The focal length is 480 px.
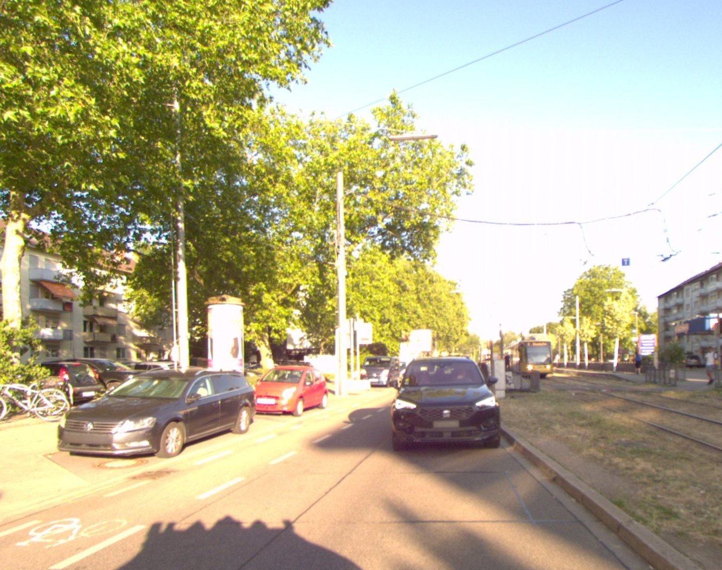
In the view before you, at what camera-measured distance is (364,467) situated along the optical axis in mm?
7432

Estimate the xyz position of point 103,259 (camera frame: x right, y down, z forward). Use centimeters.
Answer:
(-1223, -101, 2535)

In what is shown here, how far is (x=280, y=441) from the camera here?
34.6 feet

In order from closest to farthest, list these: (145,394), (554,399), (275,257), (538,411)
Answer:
(145,394) < (538,411) < (554,399) < (275,257)

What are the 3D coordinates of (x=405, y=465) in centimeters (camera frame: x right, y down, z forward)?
(73, 289, 734)

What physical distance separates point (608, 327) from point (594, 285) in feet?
126

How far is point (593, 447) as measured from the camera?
7.42 metres

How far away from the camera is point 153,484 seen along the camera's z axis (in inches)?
281

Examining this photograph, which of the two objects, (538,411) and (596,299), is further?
(596,299)

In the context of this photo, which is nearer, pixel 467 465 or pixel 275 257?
pixel 467 465

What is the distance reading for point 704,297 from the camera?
74.8 m

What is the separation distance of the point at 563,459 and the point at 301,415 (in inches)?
350

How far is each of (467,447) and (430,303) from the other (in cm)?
5480

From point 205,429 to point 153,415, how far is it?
1289 mm

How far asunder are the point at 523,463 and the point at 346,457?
3189 millimetres

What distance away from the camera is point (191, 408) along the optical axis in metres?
8.90

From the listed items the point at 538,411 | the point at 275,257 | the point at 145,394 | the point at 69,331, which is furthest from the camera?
the point at 69,331

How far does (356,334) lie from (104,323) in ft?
126

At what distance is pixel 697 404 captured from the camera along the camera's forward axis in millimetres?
14253

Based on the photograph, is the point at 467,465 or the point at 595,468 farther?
the point at 467,465

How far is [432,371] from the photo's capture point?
30.2 feet

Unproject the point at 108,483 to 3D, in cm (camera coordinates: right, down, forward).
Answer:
(-368, 293, 713)

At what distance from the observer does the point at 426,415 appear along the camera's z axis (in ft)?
24.4
